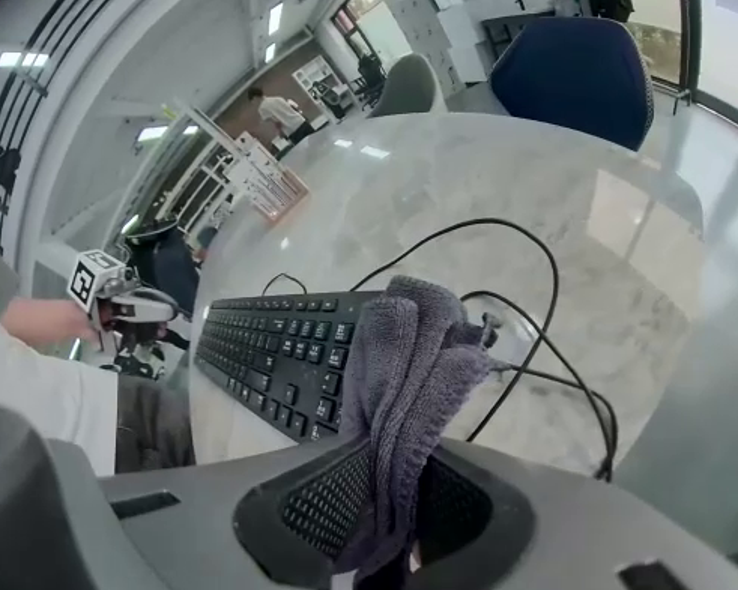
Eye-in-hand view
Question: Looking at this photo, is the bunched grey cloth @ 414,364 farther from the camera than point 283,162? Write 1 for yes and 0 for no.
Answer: 0

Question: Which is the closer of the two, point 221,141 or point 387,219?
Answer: point 387,219

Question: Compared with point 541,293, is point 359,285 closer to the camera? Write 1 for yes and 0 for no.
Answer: 0

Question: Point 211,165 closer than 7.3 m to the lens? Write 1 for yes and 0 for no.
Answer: 1

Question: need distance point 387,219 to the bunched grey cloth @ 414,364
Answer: 0.193 m

